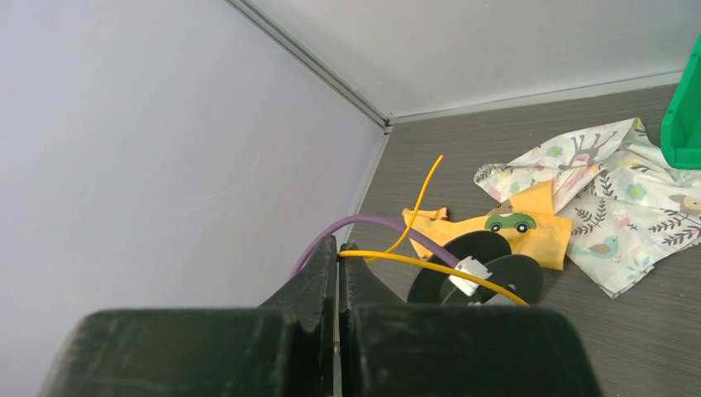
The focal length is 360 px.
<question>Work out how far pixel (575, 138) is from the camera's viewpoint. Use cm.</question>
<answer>60.7</answer>
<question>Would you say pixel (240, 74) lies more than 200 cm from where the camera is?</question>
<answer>No.</answer>
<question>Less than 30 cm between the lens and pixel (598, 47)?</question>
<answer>No.</answer>
